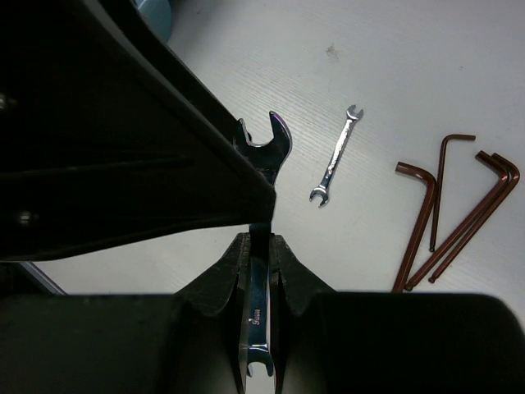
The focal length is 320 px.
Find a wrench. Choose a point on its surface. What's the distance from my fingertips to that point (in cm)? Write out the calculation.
Where the fingertips would meet: at (259, 241), depth ≈ 14.9 cm
Wrench: at (354, 116), depth ≈ 36.4 cm
Ahead = object depth − fingertip depth = 36.4 − 14.9 = 21.5 cm
Right of the fingertips ≈ 10.7 cm
Down from the fingertips ≈ -11.0 cm
Distance = √(ahead² + right² + down²) = √(21.5² + 10.7² + (-11.0)²) = 26.4 cm
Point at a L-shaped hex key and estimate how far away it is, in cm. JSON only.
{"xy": [514, 172], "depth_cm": 31.5}
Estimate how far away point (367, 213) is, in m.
0.348
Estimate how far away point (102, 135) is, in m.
0.085
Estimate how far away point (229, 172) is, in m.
0.100
